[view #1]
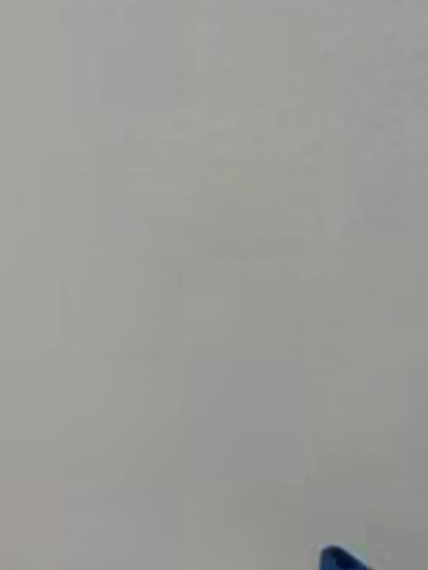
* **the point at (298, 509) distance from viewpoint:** 0.225 m
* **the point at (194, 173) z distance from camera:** 0.197 m
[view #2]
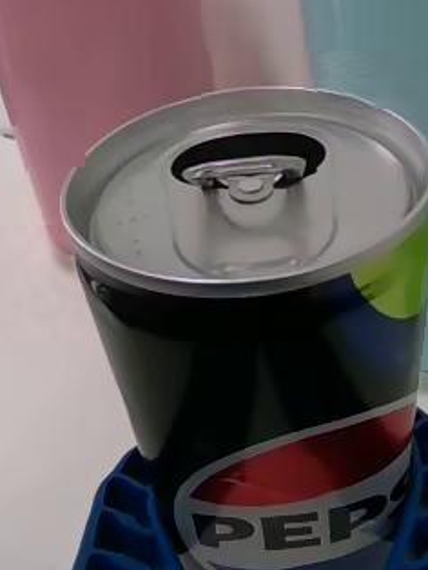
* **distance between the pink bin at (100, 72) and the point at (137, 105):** 0.033 m
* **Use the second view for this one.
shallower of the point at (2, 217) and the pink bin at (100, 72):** the pink bin at (100, 72)
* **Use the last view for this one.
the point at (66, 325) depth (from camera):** 0.490 m
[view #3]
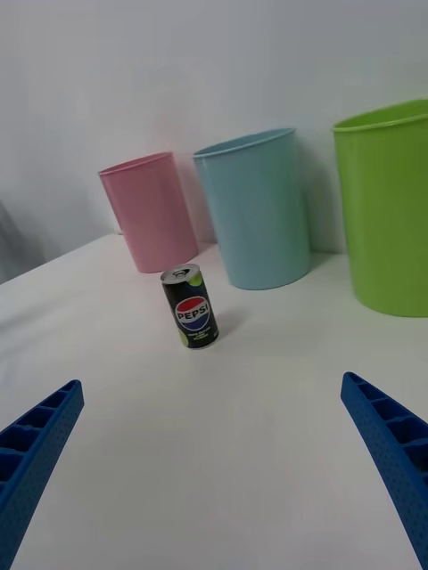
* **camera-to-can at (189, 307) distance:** 0.438 m
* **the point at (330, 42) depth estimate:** 0.465 m
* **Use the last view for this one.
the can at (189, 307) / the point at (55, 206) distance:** 1.143 m
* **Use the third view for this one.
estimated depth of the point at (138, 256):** 0.753 m
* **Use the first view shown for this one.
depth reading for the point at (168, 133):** 0.196 m
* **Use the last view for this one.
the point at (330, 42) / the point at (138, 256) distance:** 0.502 m
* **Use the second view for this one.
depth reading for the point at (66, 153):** 0.490 m
